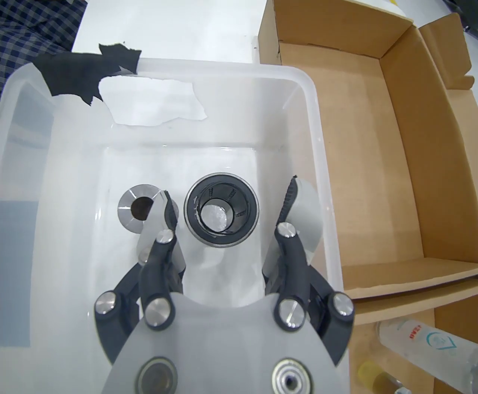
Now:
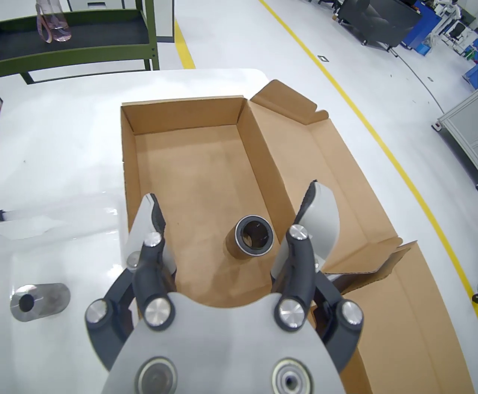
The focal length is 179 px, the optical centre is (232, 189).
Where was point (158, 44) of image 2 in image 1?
out of view
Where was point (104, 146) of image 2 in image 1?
[225, 46]
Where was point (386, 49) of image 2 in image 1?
out of view
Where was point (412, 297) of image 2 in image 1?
out of view
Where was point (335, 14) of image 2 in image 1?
out of view
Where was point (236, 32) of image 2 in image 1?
out of view
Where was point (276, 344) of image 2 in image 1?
on the gripper
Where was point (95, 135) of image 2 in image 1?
[214, 30]
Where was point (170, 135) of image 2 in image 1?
[304, 50]
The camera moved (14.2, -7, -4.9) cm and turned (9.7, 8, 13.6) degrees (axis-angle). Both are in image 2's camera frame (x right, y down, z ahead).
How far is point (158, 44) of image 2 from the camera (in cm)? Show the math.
Same point in image 1: out of view, so can't triangulate
Depth by eye ≈ 150.7 cm
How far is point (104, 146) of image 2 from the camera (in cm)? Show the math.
Same point in image 1: (225, 46)
Lens distortion: too large to triangulate
Depth by eye ≈ 31.6 cm
